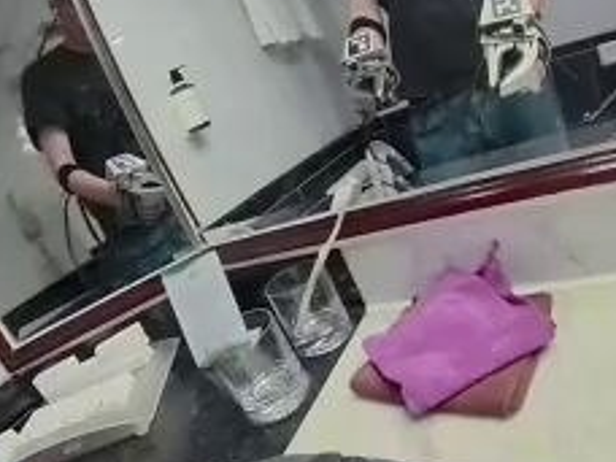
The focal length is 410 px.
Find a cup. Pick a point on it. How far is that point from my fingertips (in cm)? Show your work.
Where the fingertips would meet: pixel (319, 441), depth ~ 10.7 cm
Cup: pixel (260, 368), depth ~ 38.0 cm
Ahead = object depth - fingertip depth = 38.0 - 10.7 = 27.3 cm
Right of the fingertips ~ -7.4 cm
Down from the fingertips ~ 6.1 cm
Straight-line distance = sqrt(ahead**2 + right**2 + down**2) = sqrt(27.3**2 + (-7.4)**2 + 6.1**2) = 28.9 cm
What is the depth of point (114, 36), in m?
0.826
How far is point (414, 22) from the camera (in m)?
0.874
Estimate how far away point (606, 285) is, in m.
0.362
